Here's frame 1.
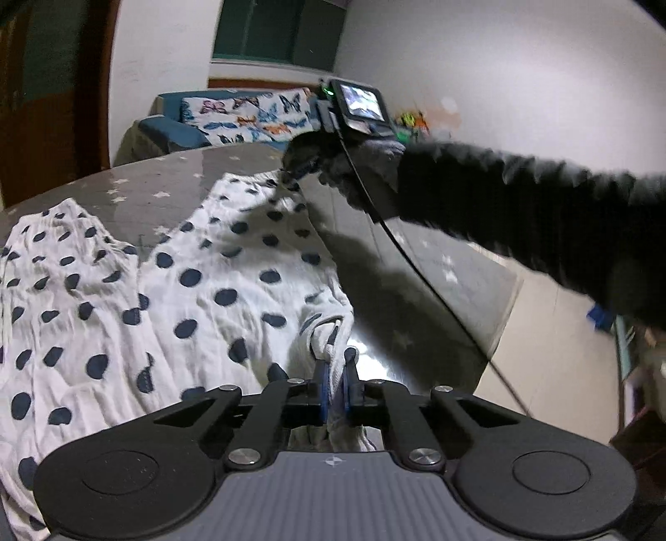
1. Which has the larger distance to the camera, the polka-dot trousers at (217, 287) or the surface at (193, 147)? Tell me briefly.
The surface at (193, 147).
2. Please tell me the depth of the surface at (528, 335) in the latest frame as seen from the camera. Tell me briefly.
I'd say 54.8 inches.
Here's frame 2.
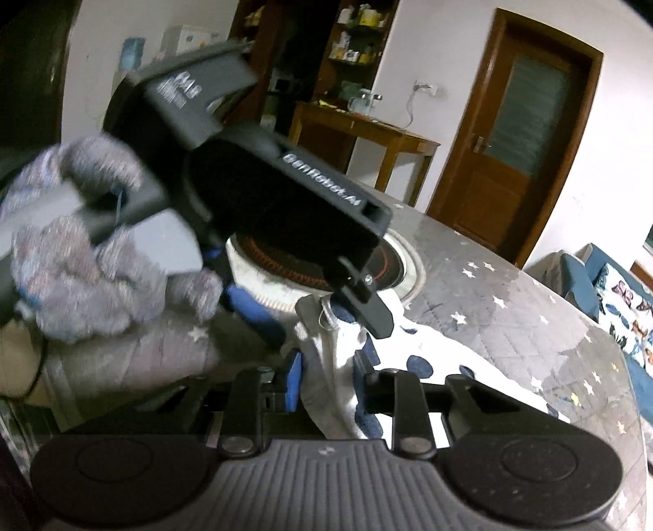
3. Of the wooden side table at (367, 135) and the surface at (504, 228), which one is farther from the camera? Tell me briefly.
The surface at (504, 228) is deeper.
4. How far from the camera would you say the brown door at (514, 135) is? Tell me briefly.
Its depth is about 71.6 inches.
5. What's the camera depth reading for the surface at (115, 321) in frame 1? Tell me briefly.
Approximately 8.1 inches.
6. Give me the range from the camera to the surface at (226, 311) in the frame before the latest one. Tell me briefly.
Around 9.7 inches.
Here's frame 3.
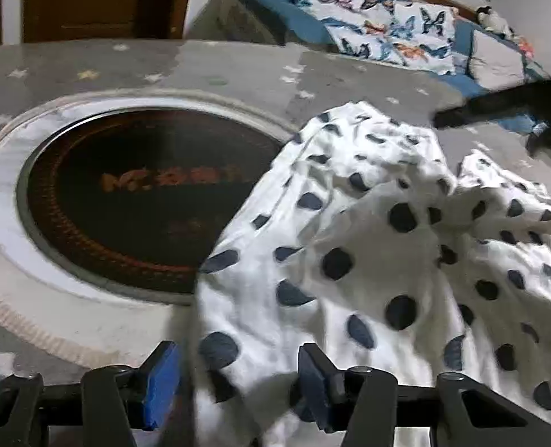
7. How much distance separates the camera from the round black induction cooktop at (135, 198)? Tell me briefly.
Looks like 10.9 inches.
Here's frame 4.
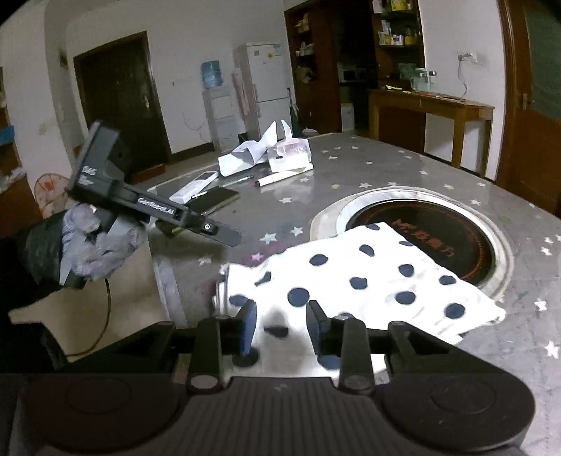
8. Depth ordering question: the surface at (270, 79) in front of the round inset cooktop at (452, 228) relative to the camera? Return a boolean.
false
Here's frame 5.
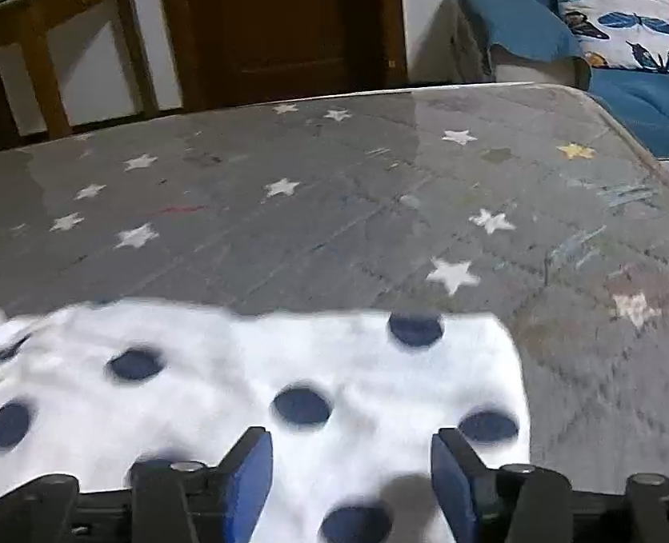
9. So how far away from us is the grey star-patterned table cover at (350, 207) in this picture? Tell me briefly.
Roughly 13.8 inches.
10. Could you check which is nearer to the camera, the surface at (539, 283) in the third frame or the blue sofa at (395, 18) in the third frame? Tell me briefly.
The surface at (539, 283) in the third frame, by the look of it.
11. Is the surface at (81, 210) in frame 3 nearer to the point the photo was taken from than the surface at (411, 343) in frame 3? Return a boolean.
false
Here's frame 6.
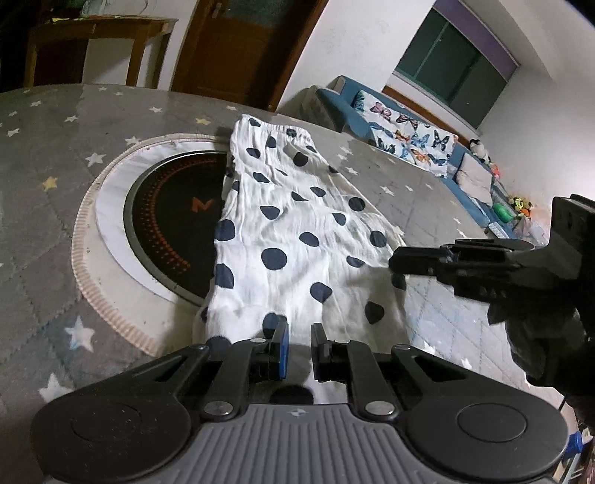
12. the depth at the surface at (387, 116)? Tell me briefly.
Roughly 75.9 inches from the viewpoint.
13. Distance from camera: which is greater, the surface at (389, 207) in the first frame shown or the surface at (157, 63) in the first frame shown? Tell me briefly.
The surface at (157, 63) in the first frame shown is farther.
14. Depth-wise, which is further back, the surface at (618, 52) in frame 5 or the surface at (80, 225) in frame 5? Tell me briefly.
The farther one is the surface at (618, 52) in frame 5.
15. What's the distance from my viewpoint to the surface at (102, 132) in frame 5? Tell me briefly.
21.0 inches from the camera.
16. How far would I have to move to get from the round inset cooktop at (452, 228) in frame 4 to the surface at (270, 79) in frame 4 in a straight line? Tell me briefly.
Around 135.1 inches.
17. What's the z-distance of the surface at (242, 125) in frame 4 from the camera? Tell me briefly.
Roughly 135.3 inches from the viewpoint.
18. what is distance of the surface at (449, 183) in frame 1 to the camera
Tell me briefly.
I'd estimate 10.5 inches.
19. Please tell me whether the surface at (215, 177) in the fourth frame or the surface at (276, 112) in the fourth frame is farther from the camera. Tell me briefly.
Looks like the surface at (276, 112) in the fourth frame.
